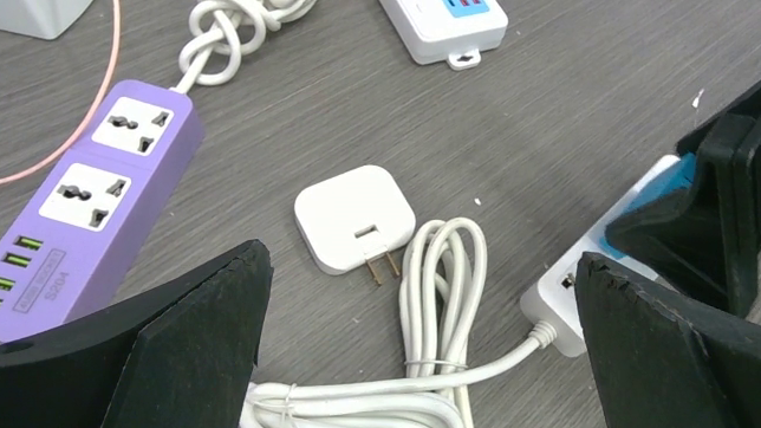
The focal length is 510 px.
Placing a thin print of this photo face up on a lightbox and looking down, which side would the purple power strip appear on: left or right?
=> left
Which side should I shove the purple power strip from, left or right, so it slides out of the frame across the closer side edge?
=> right
